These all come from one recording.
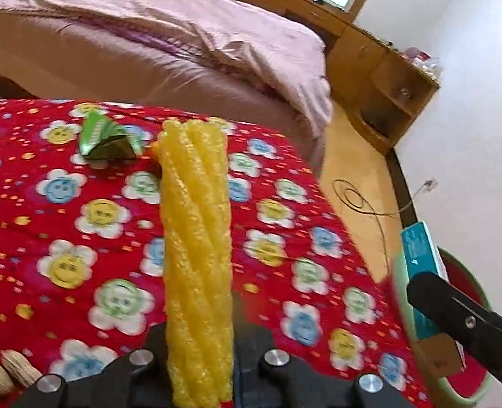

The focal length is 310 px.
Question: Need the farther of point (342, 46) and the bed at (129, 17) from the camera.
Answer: point (342, 46)

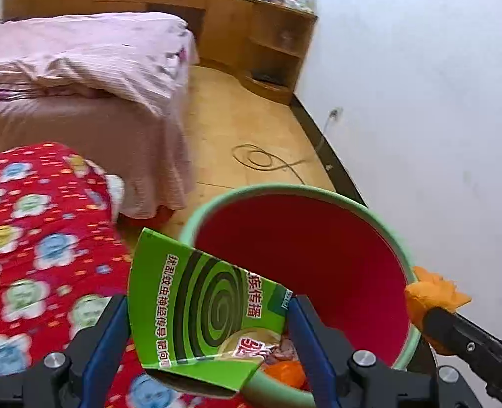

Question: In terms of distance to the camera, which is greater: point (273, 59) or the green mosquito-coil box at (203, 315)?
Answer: point (273, 59)

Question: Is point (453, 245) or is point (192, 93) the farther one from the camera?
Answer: point (192, 93)

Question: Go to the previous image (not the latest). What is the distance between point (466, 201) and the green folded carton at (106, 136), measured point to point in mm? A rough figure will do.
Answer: 1593 mm

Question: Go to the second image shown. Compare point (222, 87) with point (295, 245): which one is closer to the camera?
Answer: point (295, 245)

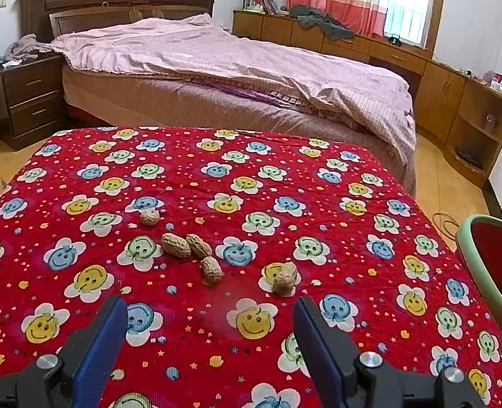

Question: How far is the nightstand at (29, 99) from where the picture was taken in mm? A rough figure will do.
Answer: 1358 mm

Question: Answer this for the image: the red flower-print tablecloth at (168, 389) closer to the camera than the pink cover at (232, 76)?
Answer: yes

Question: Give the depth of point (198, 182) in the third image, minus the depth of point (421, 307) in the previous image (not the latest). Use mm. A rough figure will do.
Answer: 204 mm

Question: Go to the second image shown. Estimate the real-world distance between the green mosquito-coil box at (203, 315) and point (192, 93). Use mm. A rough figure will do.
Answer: 2279 mm

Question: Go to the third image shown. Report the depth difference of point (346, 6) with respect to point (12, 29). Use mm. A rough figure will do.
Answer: 1605 mm

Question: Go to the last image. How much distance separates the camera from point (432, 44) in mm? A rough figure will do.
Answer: 2665 mm

